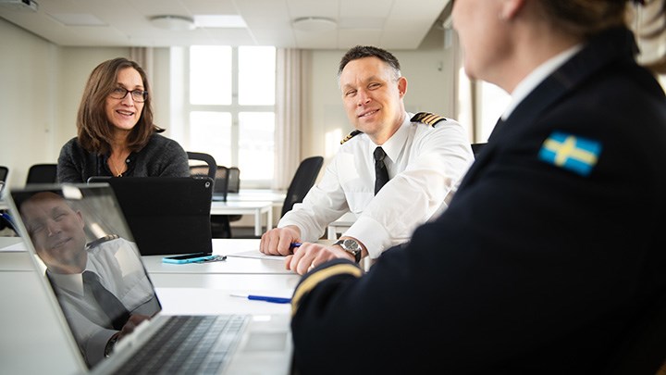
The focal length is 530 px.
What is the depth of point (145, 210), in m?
1.449
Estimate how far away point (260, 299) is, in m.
0.993
